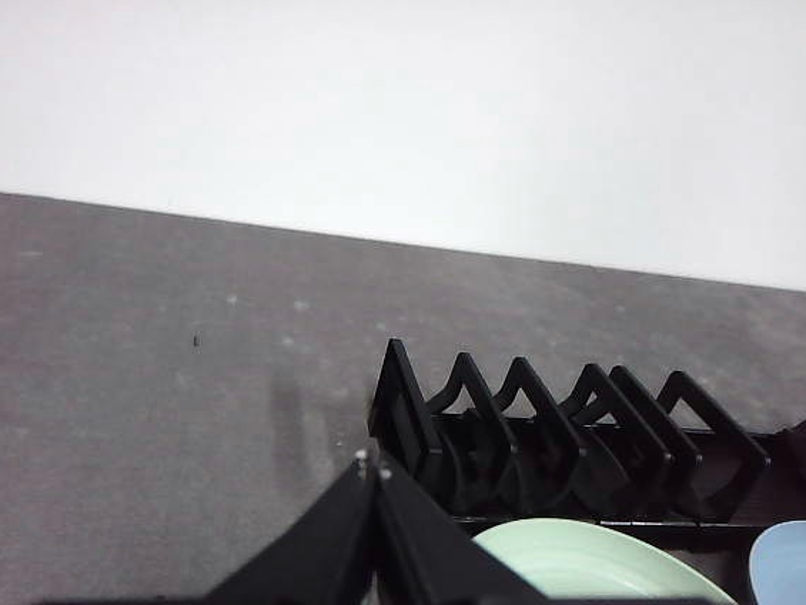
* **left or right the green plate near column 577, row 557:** Right
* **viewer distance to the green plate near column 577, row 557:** 40 cm
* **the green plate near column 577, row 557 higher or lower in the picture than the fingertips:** Lower
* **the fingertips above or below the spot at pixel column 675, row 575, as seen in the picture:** Above
